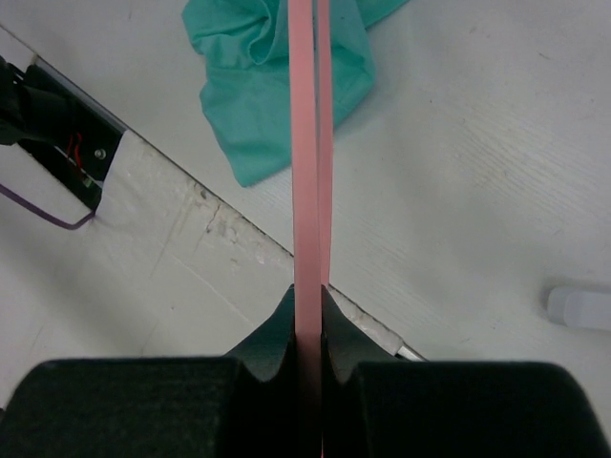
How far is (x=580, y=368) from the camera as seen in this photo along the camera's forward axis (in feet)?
1.025

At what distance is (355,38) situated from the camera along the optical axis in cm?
33.9

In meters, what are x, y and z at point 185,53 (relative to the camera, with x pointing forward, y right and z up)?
(0.436, -0.149, 0.212)

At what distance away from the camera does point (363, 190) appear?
0.371 meters

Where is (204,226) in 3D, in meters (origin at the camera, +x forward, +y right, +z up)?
(0.434, -0.125, 0.010)

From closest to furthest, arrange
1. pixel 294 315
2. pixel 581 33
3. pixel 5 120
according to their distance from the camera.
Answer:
pixel 294 315
pixel 581 33
pixel 5 120

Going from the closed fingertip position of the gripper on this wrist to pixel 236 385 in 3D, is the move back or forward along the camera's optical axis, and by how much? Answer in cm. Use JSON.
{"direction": "back", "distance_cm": 11.1}

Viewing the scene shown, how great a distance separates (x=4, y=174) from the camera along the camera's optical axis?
0.563 m

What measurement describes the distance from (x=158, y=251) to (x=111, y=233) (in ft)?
0.273

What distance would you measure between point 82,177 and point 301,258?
51.6cm

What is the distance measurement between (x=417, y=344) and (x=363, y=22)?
31.1 cm

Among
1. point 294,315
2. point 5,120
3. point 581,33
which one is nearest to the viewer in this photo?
point 294,315

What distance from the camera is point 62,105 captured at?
0.478 metres

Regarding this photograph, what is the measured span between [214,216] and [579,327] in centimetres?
37.0

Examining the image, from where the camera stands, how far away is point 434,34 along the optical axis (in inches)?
13.31

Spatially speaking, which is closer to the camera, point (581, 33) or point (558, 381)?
point (558, 381)

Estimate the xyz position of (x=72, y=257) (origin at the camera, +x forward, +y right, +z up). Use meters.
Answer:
(0.521, -0.338, -0.031)

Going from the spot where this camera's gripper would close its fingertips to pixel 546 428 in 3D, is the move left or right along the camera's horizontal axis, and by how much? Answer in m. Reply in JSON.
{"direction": "right", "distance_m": 0.020}

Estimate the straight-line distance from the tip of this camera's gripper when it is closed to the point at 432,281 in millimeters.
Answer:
234

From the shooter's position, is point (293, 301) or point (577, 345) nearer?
point (293, 301)

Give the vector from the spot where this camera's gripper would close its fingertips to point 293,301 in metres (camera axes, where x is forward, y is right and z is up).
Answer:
(-0.030, -0.005, -0.003)

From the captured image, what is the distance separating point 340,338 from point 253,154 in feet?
1.114

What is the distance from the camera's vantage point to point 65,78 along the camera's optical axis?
0.509m

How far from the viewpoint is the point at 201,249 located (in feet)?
1.437

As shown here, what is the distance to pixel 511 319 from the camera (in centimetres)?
33.0

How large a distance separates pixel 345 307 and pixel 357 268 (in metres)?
0.042

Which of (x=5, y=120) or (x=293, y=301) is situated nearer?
(x=293, y=301)
